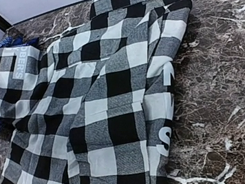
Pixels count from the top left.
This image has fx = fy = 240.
Say which is more distant from the camera: the spot at pixel (204, 47) or the spot at pixel (134, 157).
The spot at pixel (204, 47)
Would you say the spot at pixel (111, 7) or the spot at pixel (210, 108) is farther from the camera?
The spot at pixel (111, 7)
closer one? the spot at pixel (89, 54) / the spot at pixel (92, 94)
The spot at pixel (92, 94)
Given 0.22 meters, is the spot at pixel (3, 96) nearer the camera than that? Return a boolean.
False
How much distance lies between the spot at pixel (134, 157) and the spot at pixel (3, 96), point to point in metres?
0.322 meters
